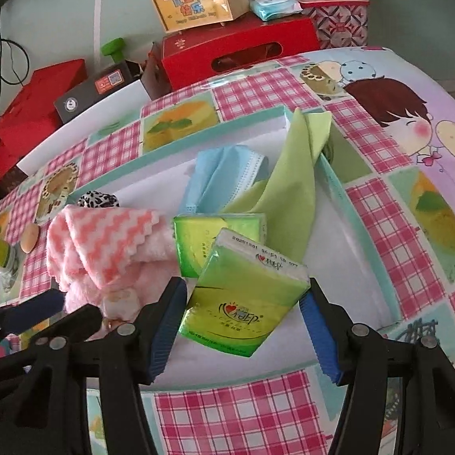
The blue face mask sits 22.1 centimetres from the camera.
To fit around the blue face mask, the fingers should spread 7.9 centimetres.
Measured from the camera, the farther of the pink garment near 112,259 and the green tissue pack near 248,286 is the pink garment.
